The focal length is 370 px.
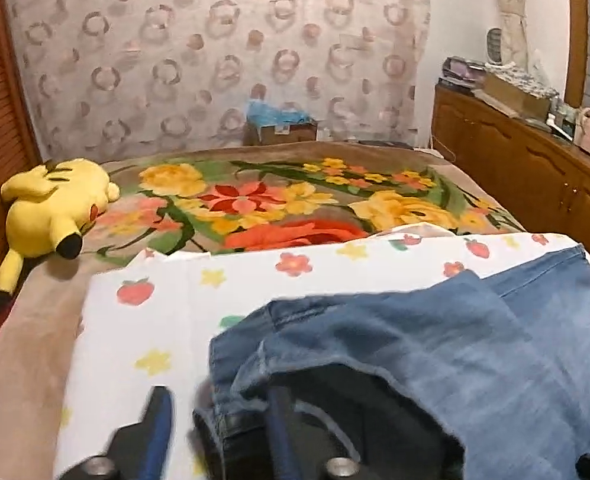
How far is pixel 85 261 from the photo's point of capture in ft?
2.219

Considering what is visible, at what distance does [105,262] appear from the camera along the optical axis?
2.239ft

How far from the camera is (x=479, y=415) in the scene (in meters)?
0.180

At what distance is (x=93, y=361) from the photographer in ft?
0.757

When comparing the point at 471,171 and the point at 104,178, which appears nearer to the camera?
the point at 104,178

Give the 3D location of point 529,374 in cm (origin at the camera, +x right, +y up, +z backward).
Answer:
(17.4, -8.2, -21.1)

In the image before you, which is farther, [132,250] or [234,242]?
[234,242]

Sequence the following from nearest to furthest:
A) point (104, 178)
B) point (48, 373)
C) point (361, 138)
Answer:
1. point (48, 373)
2. point (104, 178)
3. point (361, 138)

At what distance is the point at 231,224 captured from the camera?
91.1 centimetres

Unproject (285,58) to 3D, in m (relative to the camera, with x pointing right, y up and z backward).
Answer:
(-0.007, 0.997, -1.843)

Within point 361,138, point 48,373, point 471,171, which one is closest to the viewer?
point 48,373

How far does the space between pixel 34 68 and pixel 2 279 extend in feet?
4.910

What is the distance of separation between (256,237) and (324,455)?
2.618 feet

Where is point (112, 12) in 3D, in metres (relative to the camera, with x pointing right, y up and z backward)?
(-0.826, 1.223, -1.455)

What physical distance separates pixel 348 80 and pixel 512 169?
0.994m

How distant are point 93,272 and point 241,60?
1.553 m

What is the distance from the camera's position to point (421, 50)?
1911 mm

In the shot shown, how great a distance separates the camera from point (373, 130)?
2.124 m

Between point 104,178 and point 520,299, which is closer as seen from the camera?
point 520,299

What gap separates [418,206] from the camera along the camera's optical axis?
3.598 feet

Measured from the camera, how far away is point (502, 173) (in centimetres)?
167.7

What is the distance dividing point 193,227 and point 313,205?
0.338 meters

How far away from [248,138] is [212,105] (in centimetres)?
26.5
